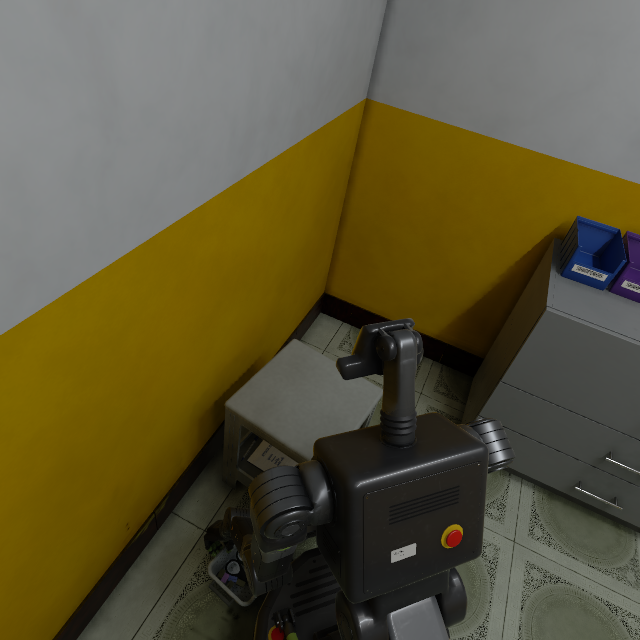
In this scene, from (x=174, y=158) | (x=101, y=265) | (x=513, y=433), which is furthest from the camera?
(x=513, y=433)

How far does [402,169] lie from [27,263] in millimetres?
1529

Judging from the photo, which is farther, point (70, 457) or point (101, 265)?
point (70, 457)

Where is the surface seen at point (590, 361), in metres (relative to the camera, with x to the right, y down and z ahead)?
(0.843, 0.129, 1.471)

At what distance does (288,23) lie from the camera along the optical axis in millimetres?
1069

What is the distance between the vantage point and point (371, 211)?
2.062 metres

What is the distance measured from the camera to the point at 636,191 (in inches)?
63.24

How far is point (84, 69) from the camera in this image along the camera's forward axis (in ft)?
2.084

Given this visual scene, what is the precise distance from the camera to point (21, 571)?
0.960m

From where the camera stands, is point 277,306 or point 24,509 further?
point 277,306

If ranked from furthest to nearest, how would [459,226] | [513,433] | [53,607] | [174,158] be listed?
1. [459,226]
2. [513,433]
3. [53,607]
4. [174,158]

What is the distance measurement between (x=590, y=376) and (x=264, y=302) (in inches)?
43.08

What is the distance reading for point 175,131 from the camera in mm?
858

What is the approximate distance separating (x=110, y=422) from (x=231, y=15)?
0.863m

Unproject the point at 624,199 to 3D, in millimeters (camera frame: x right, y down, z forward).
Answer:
(1055, -417, 1635)

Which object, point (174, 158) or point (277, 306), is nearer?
point (174, 158)

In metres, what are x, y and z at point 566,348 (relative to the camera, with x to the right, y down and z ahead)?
(0.773, 0.089, 1.480)

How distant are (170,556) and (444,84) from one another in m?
1.840

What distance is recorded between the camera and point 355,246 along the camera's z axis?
219.8 cm

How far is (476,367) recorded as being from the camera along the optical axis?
2.292 meters

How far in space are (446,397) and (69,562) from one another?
1624 millimetres

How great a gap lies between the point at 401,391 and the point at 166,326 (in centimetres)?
58.8

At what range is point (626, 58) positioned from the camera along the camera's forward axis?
1422 mm
